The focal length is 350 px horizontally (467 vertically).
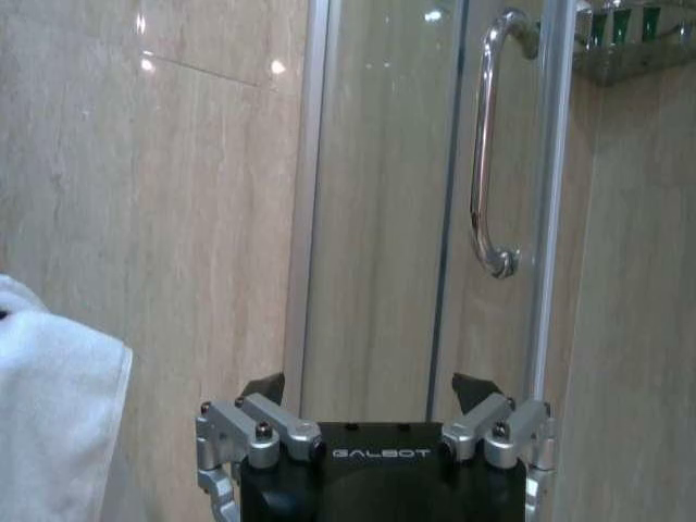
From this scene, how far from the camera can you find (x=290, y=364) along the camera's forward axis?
667mm

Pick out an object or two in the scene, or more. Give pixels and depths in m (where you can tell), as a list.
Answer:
- towel [54,425]
- chrome door handle [486,163]: 0.290 m

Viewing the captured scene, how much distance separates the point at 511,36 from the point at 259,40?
1.512 ft

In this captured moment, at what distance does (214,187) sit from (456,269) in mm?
437

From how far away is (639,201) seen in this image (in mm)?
921

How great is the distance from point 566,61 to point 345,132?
34.7 centimetres

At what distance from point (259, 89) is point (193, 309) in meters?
0.307

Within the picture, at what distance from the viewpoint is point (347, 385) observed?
1.730 feet

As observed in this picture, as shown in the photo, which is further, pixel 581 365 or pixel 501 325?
pixel 581 365

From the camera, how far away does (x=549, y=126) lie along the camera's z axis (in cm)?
28.3

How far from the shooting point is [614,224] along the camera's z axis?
974 millimetres

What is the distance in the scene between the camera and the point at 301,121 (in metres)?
0.651

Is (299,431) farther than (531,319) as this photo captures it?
No

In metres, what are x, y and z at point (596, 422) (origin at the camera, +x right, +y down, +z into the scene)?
(0.695, 0.332, 0.996)

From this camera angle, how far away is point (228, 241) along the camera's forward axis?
614mm

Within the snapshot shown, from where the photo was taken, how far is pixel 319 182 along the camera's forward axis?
63.2cm

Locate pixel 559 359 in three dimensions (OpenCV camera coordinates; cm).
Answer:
(62.3, 20.8, 105.2)

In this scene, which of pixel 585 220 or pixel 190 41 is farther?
pixel 585 220
